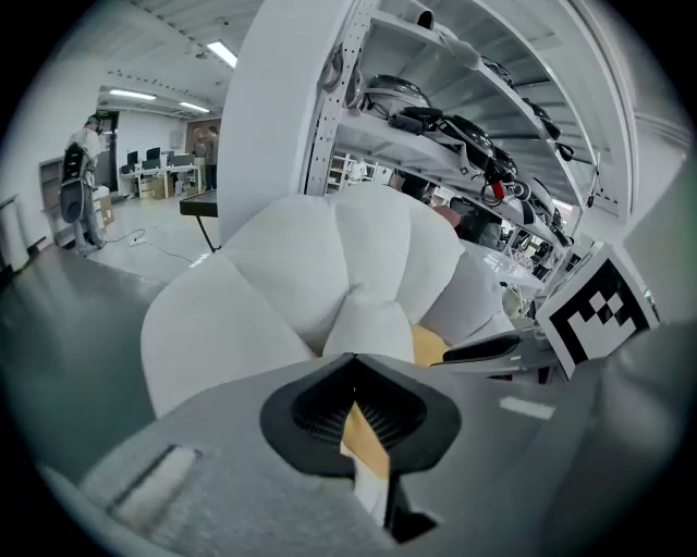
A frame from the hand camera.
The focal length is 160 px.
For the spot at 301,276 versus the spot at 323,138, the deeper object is the spot at 323,138.
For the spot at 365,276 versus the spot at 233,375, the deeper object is the spot at 365,276.
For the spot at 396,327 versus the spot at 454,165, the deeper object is the spot at 454,165.
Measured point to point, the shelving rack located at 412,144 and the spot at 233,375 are 64.7 centimeters apart.
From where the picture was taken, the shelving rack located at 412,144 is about 40.1 centimeters away.
